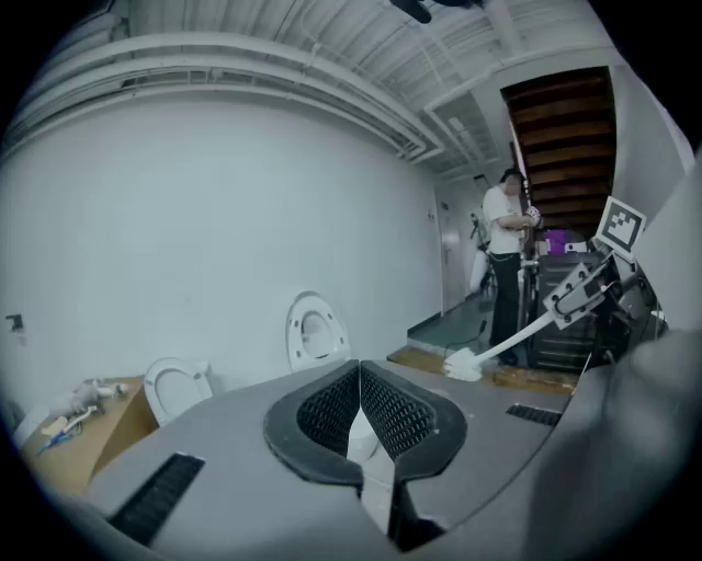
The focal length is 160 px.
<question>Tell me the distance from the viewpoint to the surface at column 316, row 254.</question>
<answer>1.198 m.</answer>
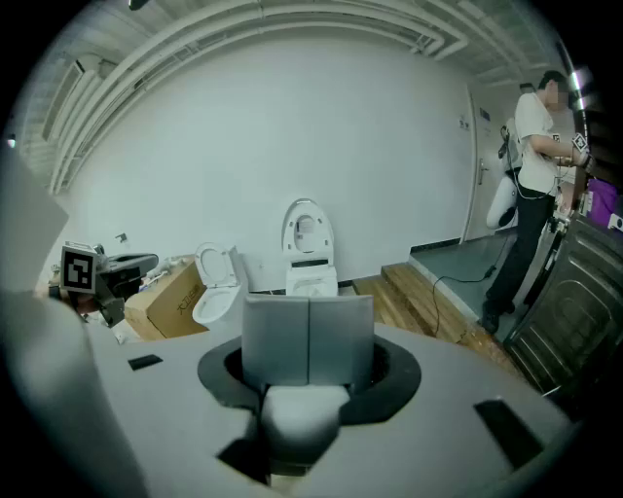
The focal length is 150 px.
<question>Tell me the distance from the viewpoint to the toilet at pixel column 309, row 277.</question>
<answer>1.189 m.</answer>
